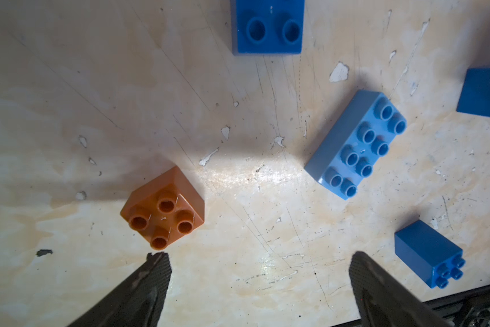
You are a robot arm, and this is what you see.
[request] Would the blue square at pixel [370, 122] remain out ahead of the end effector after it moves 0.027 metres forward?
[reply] Yes
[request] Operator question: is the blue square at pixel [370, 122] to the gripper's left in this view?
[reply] No
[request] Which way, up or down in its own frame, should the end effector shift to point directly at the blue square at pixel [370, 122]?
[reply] Up
